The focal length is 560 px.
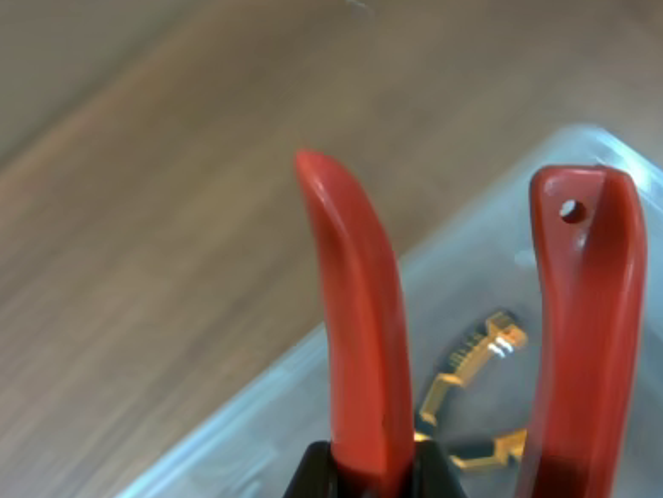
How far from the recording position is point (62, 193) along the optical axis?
1.430 ft

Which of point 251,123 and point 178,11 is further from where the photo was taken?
point 178,11

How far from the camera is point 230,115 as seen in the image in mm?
437

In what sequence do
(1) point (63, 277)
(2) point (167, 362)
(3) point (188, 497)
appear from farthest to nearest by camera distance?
(1) point (63, 277) → (2) point (167, 362) → (3) point (188, 497)

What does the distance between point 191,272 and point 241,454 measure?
0.423 feet

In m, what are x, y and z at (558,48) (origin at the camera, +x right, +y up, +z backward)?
(0.172, 0.152, -0.412)

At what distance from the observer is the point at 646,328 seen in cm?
32.6

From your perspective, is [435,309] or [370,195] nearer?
[435,309]

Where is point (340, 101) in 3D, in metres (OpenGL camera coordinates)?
(0.008, 0.111, -0.425)

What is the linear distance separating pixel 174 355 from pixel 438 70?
281 mm

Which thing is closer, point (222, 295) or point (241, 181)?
point (222, 295)

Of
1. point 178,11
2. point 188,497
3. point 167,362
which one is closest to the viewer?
point 188,497

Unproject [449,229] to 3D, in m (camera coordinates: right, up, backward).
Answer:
(0.080, 0.013, -0.372)

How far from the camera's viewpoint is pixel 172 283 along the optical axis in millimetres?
393

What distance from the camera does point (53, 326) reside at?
396 millimetres

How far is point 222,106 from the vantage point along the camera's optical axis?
441 millimetres

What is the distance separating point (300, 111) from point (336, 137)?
37mm

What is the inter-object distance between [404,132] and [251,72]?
13.5 centimetres

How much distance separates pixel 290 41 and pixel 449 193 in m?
0.18

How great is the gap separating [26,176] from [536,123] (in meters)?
0.39

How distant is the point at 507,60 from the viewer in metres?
0.41

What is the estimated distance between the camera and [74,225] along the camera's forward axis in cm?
42.3

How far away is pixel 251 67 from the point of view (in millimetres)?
451
